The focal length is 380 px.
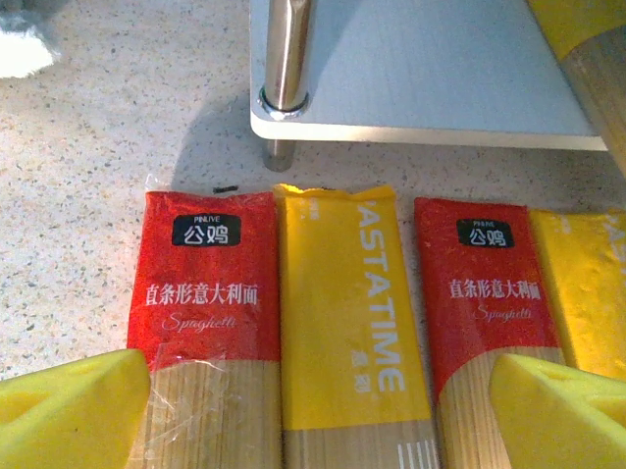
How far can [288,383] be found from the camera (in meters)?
0.21

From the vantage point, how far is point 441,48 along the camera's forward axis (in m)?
0.27

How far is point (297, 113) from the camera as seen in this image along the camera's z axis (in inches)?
8.92

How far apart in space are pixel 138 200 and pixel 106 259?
45 millimetres

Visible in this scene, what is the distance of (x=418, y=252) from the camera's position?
0.27 meters

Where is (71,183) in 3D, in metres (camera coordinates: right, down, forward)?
(-0.164, -0.034, 0.256)

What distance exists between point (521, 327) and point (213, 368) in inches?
7.20

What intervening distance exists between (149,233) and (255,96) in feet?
0.34

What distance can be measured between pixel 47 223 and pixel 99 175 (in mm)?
45

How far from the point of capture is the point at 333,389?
20.6 centimetres

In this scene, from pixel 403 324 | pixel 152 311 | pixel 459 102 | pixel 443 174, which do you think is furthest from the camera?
pixel 443 174

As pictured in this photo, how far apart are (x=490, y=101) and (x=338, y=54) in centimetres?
10.7

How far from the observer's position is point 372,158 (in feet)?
0.99

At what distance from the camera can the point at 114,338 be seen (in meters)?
0.22

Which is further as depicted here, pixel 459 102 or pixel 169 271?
pixel 459 102

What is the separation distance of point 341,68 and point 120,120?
168mm

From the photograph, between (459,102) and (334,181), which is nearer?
(459,102)

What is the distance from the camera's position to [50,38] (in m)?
0.24

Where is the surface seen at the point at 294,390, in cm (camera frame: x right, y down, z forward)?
(-1.0, 8.4, 20.7)

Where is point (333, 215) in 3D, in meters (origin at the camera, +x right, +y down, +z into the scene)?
(0.013, -0.012, 0.248)

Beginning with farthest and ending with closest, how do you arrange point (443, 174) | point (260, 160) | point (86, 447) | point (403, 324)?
point (443, 174) > point (260, 160) > point (403, 324) > point (86, 447)

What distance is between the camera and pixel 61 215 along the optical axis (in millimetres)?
247

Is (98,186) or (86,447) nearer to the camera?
(86,447)
